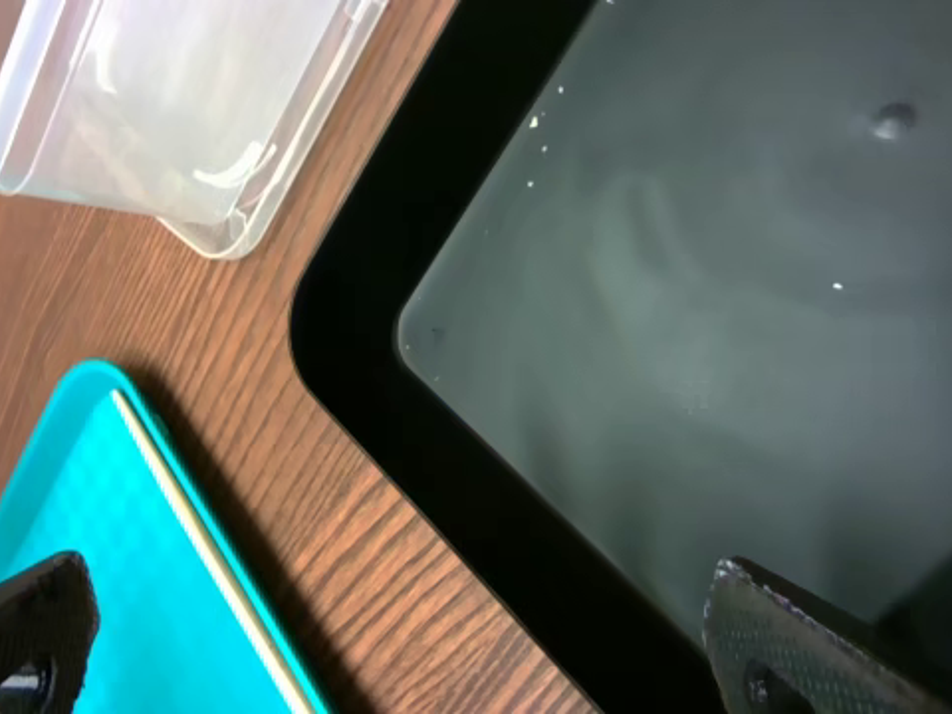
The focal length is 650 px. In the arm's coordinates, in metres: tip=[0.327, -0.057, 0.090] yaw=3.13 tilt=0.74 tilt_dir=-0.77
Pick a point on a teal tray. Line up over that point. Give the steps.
Teal tray: pixel (193, 653)
Where the gripper would land: (598, 497)
Gap right in the image ≈ -0.170 m
Gap up in the image ≈ -0.081 m
Image right, in the arm's axes = (cos(yaw), sin(yaw)) = (cos(3.13), sin(3.13)) = (-1.000, 0.012)
Image up, in the arm's axes = (-sin(yaw), cos(yaw)) = (-0.012, -1.000)
Move = gap right × image right + gap up × image up = -0.170 × (-1.000, 0.012) + (-0.081) × (-0.012, -1.000) = (0.171, 0.079) m
New position = tip + move = (0.327, -0.057) + (0.171, 0.079) = (0.498, 0.022) m
Length of the move = √(0.171² + 0.079²) = 0.188 m
Lined up before moving (within 0.02 m)? 0.188 ≥ 0.02, so no
